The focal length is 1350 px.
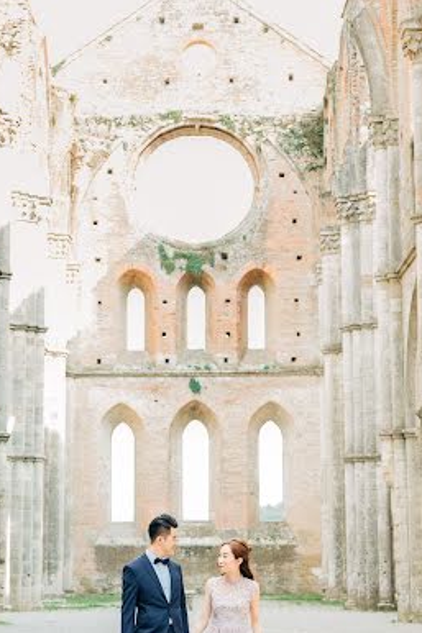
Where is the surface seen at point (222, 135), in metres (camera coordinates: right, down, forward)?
(0.29, -4.59, 34.39)

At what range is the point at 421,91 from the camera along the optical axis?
19.7 m

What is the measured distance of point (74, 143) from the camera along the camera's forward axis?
109 feet

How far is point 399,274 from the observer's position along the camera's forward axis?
2283cm

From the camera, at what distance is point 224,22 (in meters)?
35.0

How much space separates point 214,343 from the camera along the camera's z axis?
33196 mm

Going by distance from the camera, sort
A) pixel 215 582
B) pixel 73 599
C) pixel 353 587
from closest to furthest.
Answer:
1. pixel 215 582
2. pixel 353 587
3. pixel 73 599

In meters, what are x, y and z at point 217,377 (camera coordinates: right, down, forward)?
(0.16, 1.50, 32.86)

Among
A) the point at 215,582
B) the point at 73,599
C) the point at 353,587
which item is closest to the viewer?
the point at 215,582

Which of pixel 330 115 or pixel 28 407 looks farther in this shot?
pixel 330 115

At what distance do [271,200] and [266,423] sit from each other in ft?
18.1

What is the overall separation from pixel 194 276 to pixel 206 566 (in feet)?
23.3

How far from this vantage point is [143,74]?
1356 inches

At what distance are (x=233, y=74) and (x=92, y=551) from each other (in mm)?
12483

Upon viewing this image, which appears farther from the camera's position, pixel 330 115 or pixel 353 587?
pixel 330 115

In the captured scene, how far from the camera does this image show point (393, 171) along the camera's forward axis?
23489 millimetres

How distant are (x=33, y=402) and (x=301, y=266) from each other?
9.34 metres

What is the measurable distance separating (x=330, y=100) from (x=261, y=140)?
2426 millimetres

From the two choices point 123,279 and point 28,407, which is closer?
point 28,407

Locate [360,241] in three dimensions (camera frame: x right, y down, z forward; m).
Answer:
(2.97, -1.49, 27.08)

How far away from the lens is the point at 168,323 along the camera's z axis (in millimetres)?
33181

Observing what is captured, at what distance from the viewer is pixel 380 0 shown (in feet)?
81.7

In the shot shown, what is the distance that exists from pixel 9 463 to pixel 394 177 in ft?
29.6
